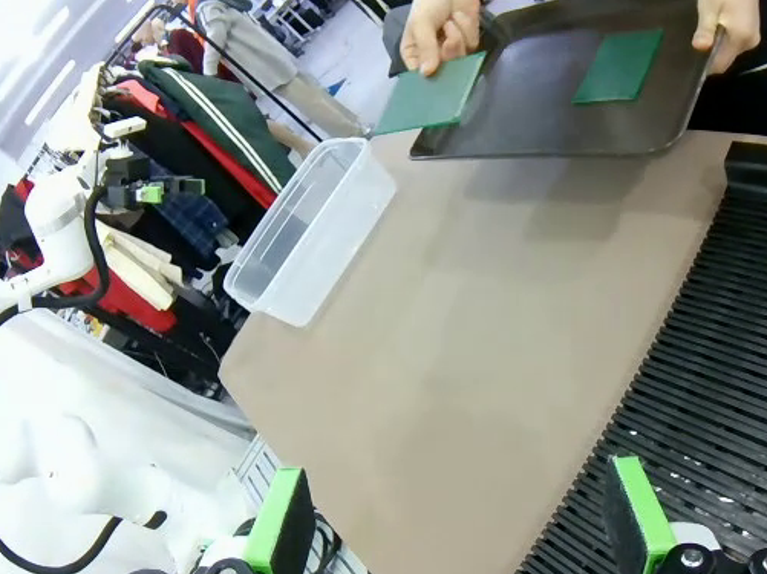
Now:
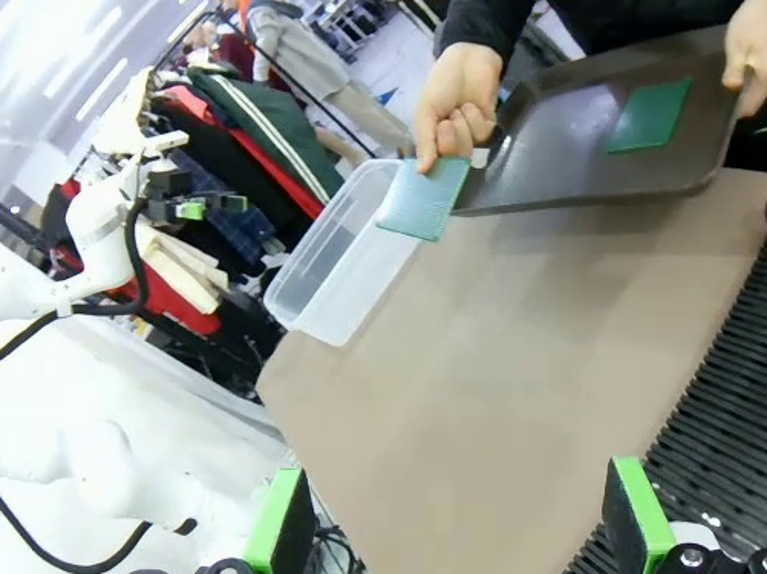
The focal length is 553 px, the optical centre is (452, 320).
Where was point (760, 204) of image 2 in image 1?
[719, 158]
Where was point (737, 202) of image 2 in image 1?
[698, 157]
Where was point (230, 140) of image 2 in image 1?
[182, 132]
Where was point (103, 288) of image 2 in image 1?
[62, 280]
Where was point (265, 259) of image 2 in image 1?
[219, 252]
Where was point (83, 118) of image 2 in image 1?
[32, 122]
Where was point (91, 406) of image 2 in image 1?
[52, 409]
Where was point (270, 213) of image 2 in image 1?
[223, 205]
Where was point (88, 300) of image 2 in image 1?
[47, 294]
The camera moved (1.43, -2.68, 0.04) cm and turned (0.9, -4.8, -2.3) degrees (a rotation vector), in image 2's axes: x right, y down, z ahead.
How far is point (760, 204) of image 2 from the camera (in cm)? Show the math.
Match in image 1: (719, 158)
Lens distortion: too large to triangulate
Depth ≈ 49.9 cm
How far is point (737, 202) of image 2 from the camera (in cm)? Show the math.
Match in image 1: (698, 157)
Lens distortion: too large to triangulate
Depth ≈ 51.9 cm
